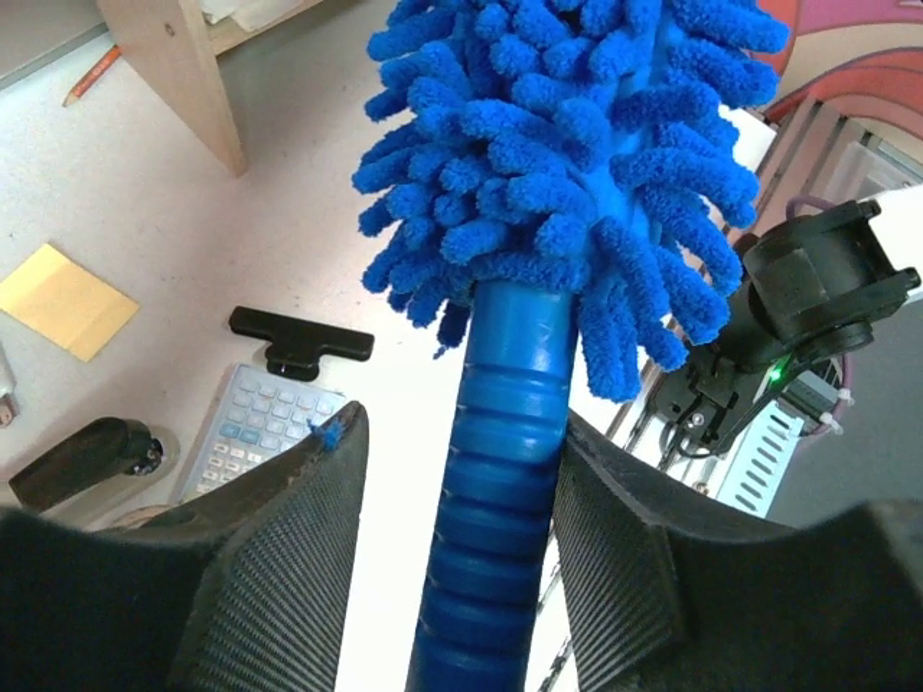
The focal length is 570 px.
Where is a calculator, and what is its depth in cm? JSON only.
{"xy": [267, 411], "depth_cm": 36.9}
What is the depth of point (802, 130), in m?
0.57
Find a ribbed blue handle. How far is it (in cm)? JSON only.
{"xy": [479, 604], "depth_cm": 11.5}
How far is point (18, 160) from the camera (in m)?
0.41
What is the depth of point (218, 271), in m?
0.41
